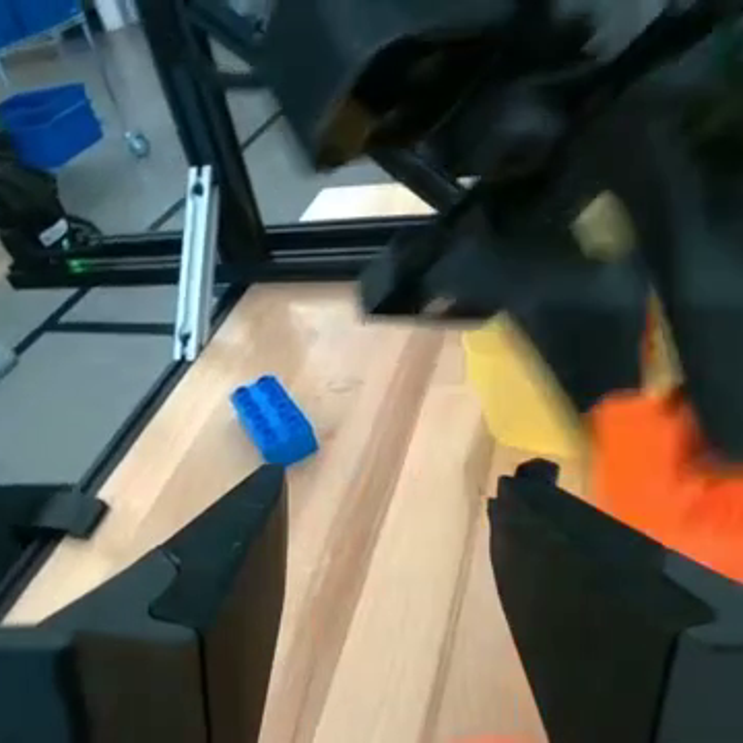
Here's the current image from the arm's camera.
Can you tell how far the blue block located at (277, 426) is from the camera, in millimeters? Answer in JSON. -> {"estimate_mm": 390}
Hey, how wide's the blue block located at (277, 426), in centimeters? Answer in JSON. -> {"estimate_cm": 3}
